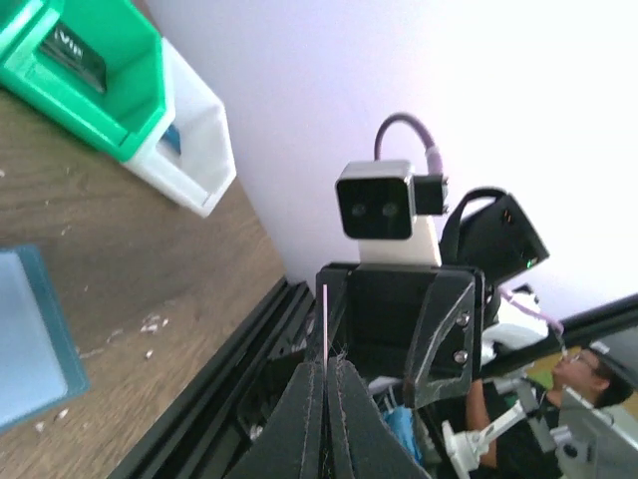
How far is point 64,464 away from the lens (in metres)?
0.241

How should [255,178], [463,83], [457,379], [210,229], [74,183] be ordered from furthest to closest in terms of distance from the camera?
[255,178], [463,83], [210,229], [74,183], [457,379]

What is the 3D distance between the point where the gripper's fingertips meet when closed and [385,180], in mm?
140

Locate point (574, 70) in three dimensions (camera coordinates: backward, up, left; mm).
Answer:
(-633, 283, -412)

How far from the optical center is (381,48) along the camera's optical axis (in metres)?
0.680

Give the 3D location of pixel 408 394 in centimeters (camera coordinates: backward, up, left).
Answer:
(-15.6, -6.1, -3.4)

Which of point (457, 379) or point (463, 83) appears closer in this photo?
point (457, 379)

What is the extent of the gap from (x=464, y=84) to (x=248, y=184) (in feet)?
1.413

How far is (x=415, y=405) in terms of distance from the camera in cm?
15.6

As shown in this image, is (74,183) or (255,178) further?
(255,178)

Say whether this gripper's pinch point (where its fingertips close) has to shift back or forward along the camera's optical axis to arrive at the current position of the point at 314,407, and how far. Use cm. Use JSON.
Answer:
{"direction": "back", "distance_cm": 2.6}

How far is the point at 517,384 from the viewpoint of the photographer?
773 mm

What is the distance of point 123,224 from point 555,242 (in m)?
0.691

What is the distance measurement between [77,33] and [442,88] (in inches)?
21.35

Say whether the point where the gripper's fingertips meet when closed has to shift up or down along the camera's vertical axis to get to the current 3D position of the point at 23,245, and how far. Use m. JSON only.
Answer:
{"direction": "up", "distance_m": 0.033}

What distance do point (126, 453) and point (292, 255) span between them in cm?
52.5

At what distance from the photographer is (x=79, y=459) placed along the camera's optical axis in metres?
0.251

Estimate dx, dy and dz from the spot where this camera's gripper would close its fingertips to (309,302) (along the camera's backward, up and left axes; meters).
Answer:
(-0.663, -0.081, 0.027)

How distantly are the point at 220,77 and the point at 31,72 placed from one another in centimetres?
47.1

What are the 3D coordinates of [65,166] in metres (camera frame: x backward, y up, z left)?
(-0.347, 0.069, 0.231)

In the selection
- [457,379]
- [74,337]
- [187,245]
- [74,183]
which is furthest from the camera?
[187,245]

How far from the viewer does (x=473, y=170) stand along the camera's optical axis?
2.289ft

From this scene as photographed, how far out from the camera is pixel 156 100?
393mm

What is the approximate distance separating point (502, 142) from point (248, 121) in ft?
1.521

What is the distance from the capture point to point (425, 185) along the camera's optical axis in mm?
218

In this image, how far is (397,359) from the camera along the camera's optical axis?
0.760 feet

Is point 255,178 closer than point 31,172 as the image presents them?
No
